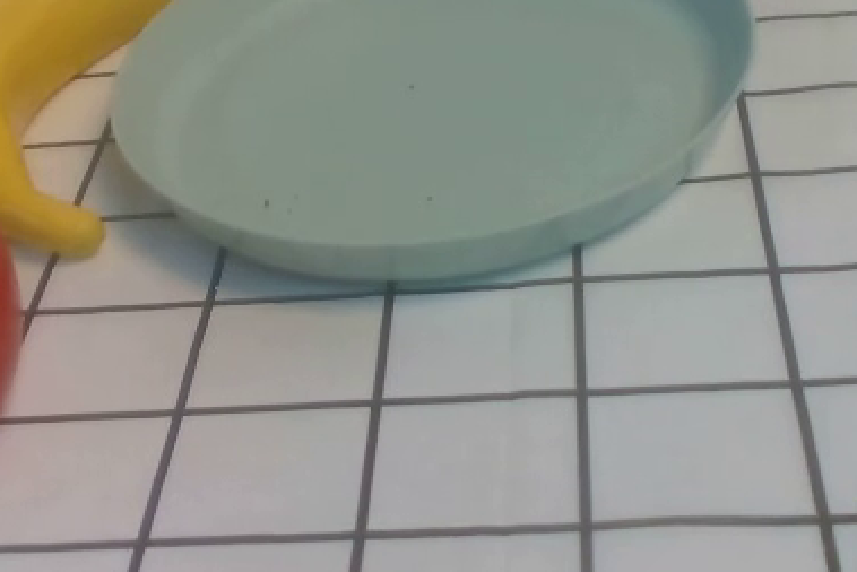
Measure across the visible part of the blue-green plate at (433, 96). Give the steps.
True size ≈ 18.1 cm
Edge pixels: (123, 155), (753, 29)
Size in the image = √((753 − 123)² + (155 − 29)²) = 642 px
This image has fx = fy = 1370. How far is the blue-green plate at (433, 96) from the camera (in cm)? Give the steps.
Depth = focal length × true size / size in the image = 1370 × 18.1 / 642 = 38.6 cm
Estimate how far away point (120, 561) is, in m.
0.295
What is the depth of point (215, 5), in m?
0.444
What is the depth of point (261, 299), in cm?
35.5
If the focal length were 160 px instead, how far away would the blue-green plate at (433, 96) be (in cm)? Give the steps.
Depth = focal length × true size / size in the image = 160 × 18.1 / 642 = 4.5 cm
